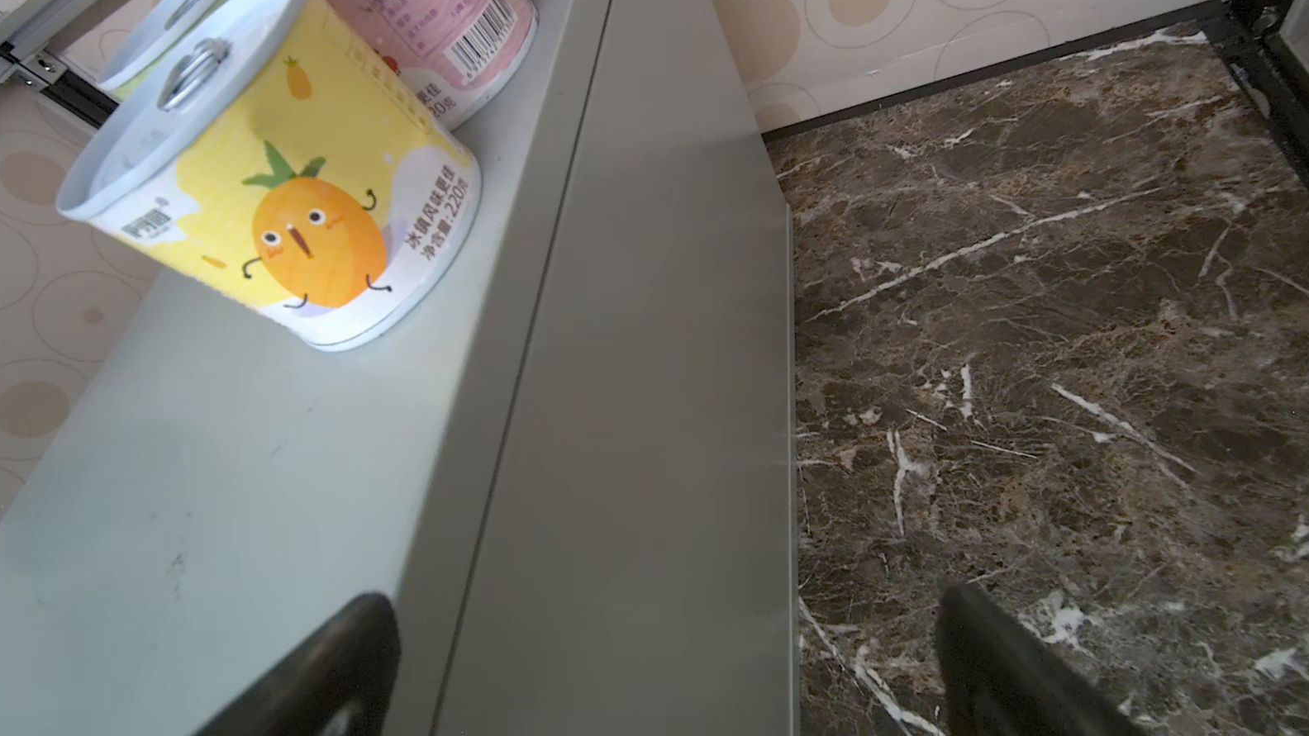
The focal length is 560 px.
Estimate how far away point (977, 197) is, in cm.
48.7
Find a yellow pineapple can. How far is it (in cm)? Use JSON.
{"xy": [272, 167], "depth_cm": 11.9}
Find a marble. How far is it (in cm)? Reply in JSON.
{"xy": [1125, 415], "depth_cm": 36.6}
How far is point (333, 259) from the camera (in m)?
0.14
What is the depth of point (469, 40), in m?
0.18
